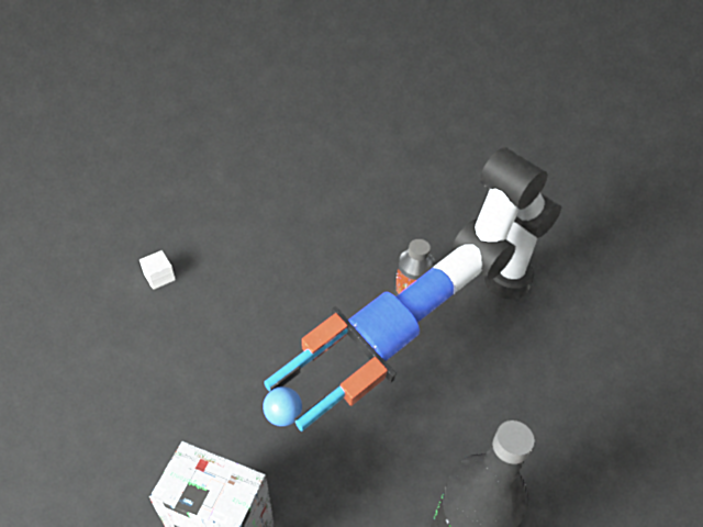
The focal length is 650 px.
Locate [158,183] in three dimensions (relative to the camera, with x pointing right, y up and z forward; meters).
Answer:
(-0.345, 0.143, 1.150)

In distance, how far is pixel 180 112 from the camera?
4.225 ft

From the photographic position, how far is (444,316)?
0.98 meters

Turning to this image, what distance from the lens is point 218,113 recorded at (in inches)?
50.76

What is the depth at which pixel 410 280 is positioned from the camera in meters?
0.94

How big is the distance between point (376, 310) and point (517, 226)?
0.28 meters

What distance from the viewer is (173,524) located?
68.0 centimetres

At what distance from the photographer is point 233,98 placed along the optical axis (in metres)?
1.32

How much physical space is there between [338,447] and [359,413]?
5.6cm

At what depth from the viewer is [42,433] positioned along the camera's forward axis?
0.83 m

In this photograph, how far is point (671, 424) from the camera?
2.876 ft

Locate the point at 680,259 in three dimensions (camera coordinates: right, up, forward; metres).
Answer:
(0.539, 0.006, 1.072)

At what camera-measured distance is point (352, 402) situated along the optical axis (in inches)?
28.68

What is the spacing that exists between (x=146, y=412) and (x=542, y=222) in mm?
588

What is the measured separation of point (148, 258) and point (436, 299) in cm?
46.7

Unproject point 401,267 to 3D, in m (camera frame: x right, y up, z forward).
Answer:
(0.073, -0.006, 0.943)

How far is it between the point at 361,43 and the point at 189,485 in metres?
1.12

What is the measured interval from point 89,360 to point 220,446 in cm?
23.7
